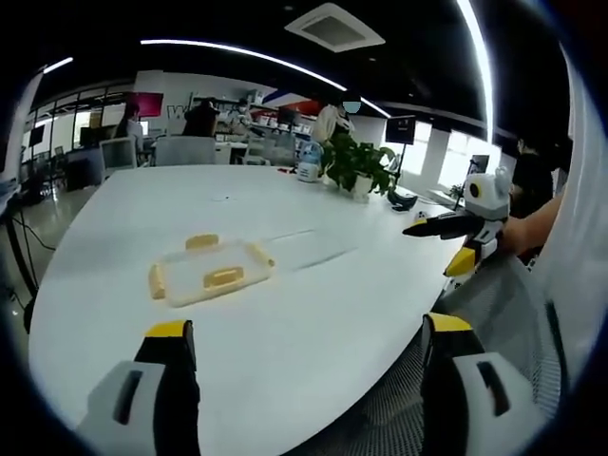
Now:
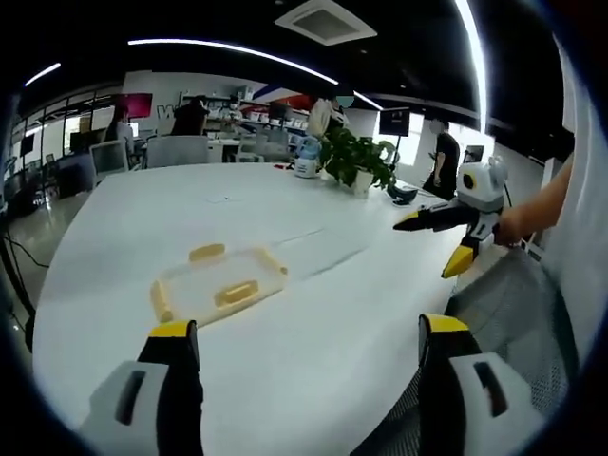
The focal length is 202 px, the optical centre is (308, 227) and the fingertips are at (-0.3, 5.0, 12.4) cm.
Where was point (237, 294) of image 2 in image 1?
[223, 277]
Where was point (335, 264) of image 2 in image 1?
[324, 260]
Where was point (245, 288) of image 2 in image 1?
[231, 273]
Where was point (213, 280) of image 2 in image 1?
[204, 266]
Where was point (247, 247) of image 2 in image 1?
[240, 241]
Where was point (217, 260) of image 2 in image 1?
[210, 250]
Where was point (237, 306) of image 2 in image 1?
[224, 289]
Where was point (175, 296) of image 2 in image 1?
[169, 277]
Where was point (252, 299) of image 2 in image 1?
[237, 284]
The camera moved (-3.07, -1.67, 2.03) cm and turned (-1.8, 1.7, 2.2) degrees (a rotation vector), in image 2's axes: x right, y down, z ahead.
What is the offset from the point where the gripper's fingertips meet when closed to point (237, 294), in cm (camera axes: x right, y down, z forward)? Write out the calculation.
In image 1: (223, 277)
Lens distortion: small
Without the rotation = (223, 277) rotated by (1.8, -1.7, -2.2) degrees = (218, 274)
Parallax in y = 274 - 294 = -20 px
Pixels from centre = 274 - 227 = 47 px
Depth = (focal length · move down - pixels from centre · move ahead) / parallax = (202 · (-1.67) - 47 · 2.03) / (-20) = (-337.34 - 95.41) / (-20) = -432.75 / (-20) = 21.6 cm
Right of the camera ≈ -8.2 cm
Down from the camera ≈ 7.7 cm
Offset = (right, down, depth) - fingertips = (-8.2, 7.7, 21.6) - (-0.3, 5.0, 12.4) = (-7.9, 2.7, 9.2) cm
Is that point where the fingertips would close? no
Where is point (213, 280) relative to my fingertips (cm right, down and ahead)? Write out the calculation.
In image 1: (204, 266)
Lens distortion: significant, but it mostly cancels in the depth
Without the rotation = (204, 266) rotated by (1.8, -1.7, -2.2) degrees = (198, 264)
Parallax in y = 264 - 280 = -16 px
Pixels from centre = 264 - 227 = 37 px
Depth = (focal length · move down - pixels from centre · move ahead) / parallax = (202 · (-1.67) - 37 · 2.03) / (-16) = (-337.34 - 75.11) / (-16) = -412.45 / (-16) = 25.8 cm
Right of the camera ≈ -13.6 cm
Down from the camera ≈ 7.5 cm
Offset = (right, down, depth) - fingertips = (-13.6, 7.5, 25.8) - (-0.3, 5.0, 12.4) = (-13.3, 2.5, 13.4) cm
Is that point where the fingertips would close? no
